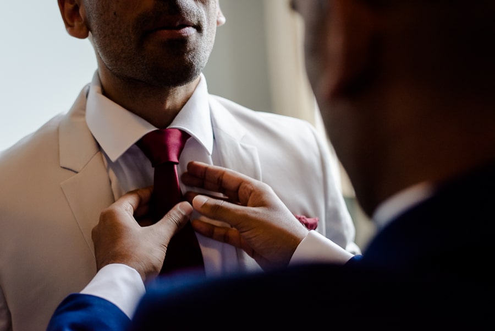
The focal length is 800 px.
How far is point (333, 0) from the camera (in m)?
0.588
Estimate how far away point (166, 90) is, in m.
0.971
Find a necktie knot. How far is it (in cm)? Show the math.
Location: (163, 145)
Edges: (141, 150), (190, 136)
Size in the image = √((190 − 141)² + (150 − 136)²) = 51 px
Physical size ≈ 5.9 cm
Depth = focal length × physical size / size in the image = 800 × 5.9 / 51 = 92.5 cm
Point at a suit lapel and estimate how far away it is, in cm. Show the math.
Location: (84, 169)
Edges: (83, 90), (93, 250)
Size in the image = √((93 − 83)² + (250 − 90)²) = 160 px
Physical size ≈ 18.7 cm
Depth = focal length × physical size / size in the image = 800 × 18.7 / 160 = 93.5 cm
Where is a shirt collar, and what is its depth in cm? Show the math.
Location: (134, 126)
Edges: (87, 121), (210, 119)
Size in the image = √((210 − 87)² + (121 − 119)²) = 123 px
Physical size ≈ 14.8 cm
Depth = focal length × physical size / size in the image = 800 × 14.8 / 123 = 96.3 cm
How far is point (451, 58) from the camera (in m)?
0.575
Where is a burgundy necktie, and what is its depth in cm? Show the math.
Location: (170, 195)
Edges: (159, 130), (183, 268)
Size in the image = √((183 − 159)² + (268 − 130)²) = 140 px
Physical size ≈ 15.9 cm
Depth = focal length × physical size / size in the image = 800 × 15.9 / 140 = 90.9 cm
